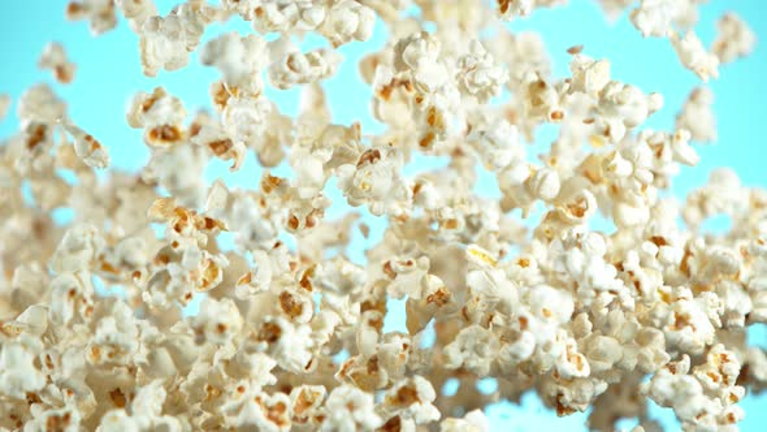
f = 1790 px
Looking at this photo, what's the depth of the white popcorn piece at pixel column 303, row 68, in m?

0.691 meters.

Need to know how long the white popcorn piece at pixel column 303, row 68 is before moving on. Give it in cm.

2.8 centimeters.

